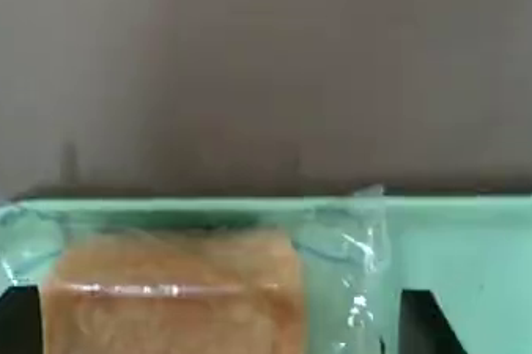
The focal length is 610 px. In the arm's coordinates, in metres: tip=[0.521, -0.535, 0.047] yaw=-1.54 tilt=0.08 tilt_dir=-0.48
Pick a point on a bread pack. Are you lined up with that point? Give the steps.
Bread pack: pixel (172, 321)
Where the gripper would land: (224, 294)
Error right in the picture ~ -0.013 m
Error up in the picture ~ -0.008 m
Picture right, in the arm's axes = (cos(yaw), sin(yaw)) = (cos(-1.54), sin(-1.54)) = (0.031, -1.000)
Picture up, in the arm's axes = (-sin(yaw), cos(yaw)) = (1.000, 0.031)
Move = error right * picture right + error up * picture up = -0.013 * (0.031, -1.000) + (-0.008) * (1.000, 0.031) = (-0.008, 0.013) m
Target = tip + move = (0.521, -0.535) + (-0.008, 0.013) = (0.513, -0.522) m
Distance to move = sqrt((-0.008)**2 + 0.013**2) = 0.015 m
Lined up (within 0.02 m)? 0.015 < 0.02, so yes
